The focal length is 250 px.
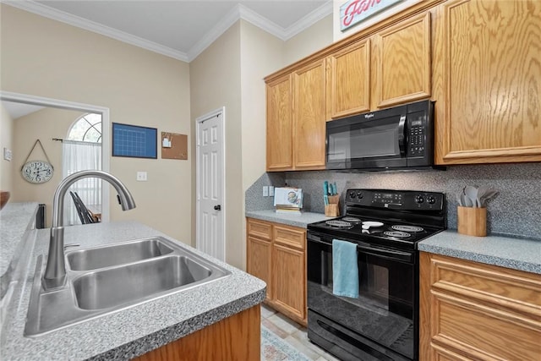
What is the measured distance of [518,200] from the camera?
151 cm

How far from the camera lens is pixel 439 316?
1302 millimetres

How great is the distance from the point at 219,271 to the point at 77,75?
10.4 ft

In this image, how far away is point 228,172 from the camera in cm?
282

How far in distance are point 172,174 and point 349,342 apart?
290cm

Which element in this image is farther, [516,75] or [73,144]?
[73,144]

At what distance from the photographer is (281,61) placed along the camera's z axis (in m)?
3.05

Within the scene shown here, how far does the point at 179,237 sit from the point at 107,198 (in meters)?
1.05

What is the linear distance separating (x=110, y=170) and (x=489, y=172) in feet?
12.0

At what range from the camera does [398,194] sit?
6.35 ft

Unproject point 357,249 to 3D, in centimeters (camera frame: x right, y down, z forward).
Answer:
(56, 45, 159)

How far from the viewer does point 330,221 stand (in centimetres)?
200

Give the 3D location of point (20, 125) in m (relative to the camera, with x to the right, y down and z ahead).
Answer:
(-2.76, -0.61, 2.72)

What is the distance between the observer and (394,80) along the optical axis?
69.6 inches

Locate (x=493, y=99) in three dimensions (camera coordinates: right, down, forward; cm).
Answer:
(125, -46, 138)

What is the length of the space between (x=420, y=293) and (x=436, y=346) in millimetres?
262

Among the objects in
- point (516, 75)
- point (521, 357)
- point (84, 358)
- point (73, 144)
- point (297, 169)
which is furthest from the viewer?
point (73, 144)

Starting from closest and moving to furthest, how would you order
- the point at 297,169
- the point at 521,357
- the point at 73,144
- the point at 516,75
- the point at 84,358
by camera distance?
1. the point at 84,358
2. the point at 521,357
3. the point at 516,75
4. the point at 297,169
5. the point at 73,144

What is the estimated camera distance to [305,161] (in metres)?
2.42

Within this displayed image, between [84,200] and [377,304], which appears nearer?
[377,304]

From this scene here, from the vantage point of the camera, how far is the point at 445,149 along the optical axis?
1.56 m

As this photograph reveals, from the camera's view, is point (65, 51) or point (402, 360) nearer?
point (402, 360)

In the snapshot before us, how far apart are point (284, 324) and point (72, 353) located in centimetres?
202
